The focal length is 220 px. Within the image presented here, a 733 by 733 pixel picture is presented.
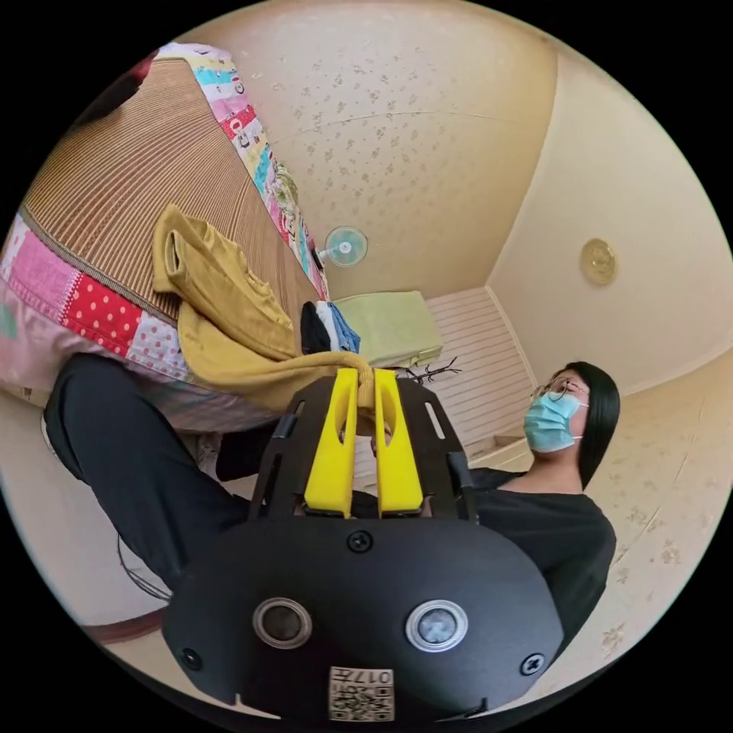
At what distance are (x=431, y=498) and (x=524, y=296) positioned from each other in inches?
124.76

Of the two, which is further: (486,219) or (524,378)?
(524,378)

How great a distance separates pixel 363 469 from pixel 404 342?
1689 millimetres

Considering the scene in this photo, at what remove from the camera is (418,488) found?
6.6 centimetres

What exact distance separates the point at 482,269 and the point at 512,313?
768mm

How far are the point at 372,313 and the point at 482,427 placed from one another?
203.7 cm

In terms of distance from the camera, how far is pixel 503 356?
9.151ft

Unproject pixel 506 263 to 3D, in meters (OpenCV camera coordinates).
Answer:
(1.846, -1.486, 2.339)

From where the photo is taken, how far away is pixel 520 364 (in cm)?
273.8

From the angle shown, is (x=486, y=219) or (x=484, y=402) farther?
(x=484, y=402)

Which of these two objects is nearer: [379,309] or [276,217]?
[276,217]

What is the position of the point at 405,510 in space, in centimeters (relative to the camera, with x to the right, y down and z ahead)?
(1.1, 4.3, 6.1)

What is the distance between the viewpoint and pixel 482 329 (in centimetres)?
291.5

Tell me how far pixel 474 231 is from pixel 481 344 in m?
1.548

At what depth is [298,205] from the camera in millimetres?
1365

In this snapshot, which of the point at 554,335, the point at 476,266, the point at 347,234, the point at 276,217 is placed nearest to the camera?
the point at 276,217

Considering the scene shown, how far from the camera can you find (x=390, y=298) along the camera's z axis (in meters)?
2.733

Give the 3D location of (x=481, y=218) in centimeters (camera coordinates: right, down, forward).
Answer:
(120.3, -166.9, 177.7)

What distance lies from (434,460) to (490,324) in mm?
3470

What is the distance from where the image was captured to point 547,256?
5.213 feet

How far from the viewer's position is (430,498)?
0.062m

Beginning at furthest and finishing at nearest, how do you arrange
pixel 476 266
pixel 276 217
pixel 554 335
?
pixel 476 266 > pixel 554 335 > pixel 276 217

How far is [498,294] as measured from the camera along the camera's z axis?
2.840 m
